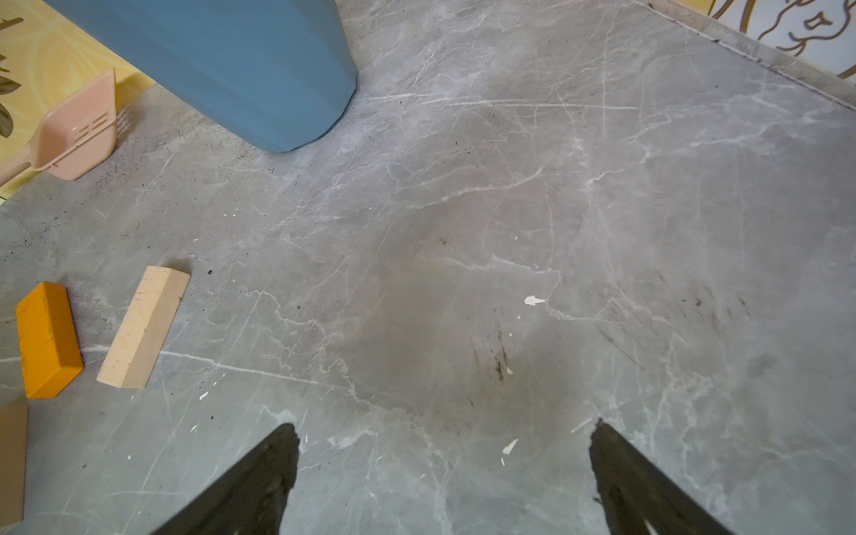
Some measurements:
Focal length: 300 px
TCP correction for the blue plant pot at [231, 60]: Left: 11.4 centimeters / up: 11.0 centimeters
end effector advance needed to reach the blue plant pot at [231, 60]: 13.0 centimeters
